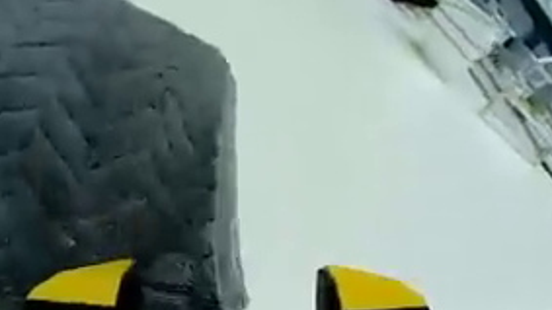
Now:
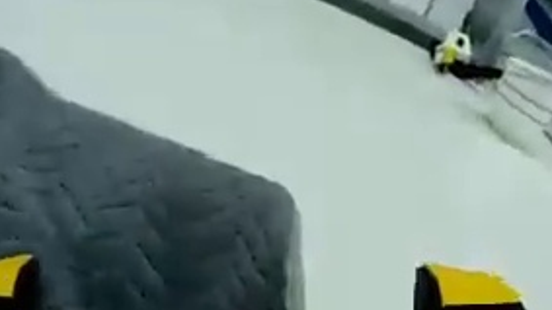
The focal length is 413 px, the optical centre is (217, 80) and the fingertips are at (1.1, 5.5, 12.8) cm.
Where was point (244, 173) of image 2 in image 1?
[179, 31]
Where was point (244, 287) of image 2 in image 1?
[172, 155]
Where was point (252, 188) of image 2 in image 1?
[186, 47]
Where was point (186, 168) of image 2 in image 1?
[116, 15]
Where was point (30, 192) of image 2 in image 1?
out of view
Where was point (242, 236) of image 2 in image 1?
[174, 96]
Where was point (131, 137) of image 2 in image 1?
out of view
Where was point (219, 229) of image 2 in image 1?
[148, 84]
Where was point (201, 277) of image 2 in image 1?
[126, 138]
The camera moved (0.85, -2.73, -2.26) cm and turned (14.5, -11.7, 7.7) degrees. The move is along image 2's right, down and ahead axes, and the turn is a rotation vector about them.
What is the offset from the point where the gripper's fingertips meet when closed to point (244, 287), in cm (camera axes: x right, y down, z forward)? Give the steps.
Same point in image 1: (172, 155)
Lens distortion: too large to triangulate
Depth by eye: about 17.4 cm
Right of the camera: about 1.2 cm
Down from the camera: about 9.6 cm
Offset = (right, down, depth) - fingertips = (1.2, 9.6, 17.4) - (1.1, 5.5, 12.8) = (0.1, 4.1, 4.6) cm
Would closing now pinch that exact spot? no
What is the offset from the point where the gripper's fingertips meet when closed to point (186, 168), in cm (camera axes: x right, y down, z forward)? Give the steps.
Same point in image 1: (116, 15)
Lens distortion: too large to triangulate
Depth by eye: about 23.7 cm
Right of the camera: about -1.8 cm
Down from the camera: about 5.2 cm
Offset = (right, down, depth) - fingertips = (-1.8, 5.2, 23.7) - (1.1, 5.5, 12.8) = (-2.9, -0.3, 10.9) cm
Would closing now pinch that exact spot? no
